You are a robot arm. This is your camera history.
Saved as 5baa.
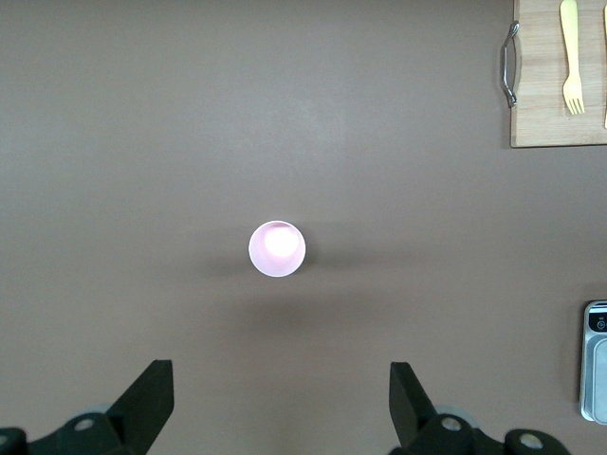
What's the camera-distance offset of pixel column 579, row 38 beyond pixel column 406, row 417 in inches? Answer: 16.3 in
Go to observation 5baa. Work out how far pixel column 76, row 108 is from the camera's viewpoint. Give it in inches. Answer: 21.6 in
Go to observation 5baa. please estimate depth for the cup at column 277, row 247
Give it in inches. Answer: 21.0 in
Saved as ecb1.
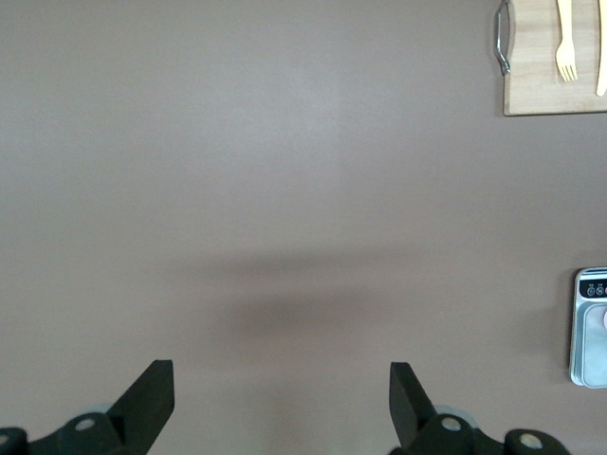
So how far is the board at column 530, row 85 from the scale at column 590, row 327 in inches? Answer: 15.5 in
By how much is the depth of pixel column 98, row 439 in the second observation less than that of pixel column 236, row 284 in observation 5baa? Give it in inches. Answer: 19.3 in
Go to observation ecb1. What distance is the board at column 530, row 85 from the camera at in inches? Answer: 21.7 in
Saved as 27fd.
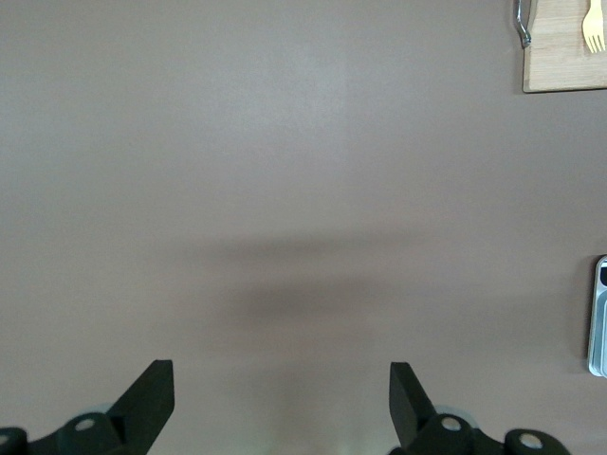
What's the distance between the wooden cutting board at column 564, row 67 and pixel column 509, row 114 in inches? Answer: 3.7 in
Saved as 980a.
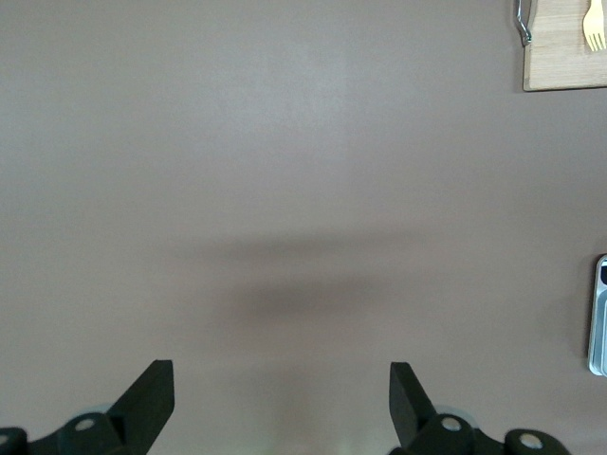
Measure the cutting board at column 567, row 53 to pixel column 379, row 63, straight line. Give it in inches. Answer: 10.3 in
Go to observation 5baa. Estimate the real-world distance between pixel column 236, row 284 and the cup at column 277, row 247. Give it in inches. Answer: 4.2 in
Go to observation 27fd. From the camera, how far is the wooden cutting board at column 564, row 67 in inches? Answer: 20.2 in
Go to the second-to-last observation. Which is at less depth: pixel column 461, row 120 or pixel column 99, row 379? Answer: pixel column 461, row 120
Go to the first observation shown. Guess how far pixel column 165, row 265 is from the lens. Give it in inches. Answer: 22.9 in
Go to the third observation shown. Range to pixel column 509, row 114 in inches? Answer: 20.7 in
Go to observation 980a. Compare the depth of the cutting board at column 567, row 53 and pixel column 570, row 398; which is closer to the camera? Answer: the cutting board at column 567, row 53
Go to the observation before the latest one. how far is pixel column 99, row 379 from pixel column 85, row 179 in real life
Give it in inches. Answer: 13.1 in
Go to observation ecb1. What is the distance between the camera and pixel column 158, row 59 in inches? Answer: 21.0 in
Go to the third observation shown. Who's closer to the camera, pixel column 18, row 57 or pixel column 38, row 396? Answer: pixel column 18, row 57
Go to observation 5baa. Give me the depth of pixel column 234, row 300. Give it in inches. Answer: 23.2 in
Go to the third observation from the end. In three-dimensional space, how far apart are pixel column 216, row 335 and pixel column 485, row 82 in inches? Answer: 22.7 in
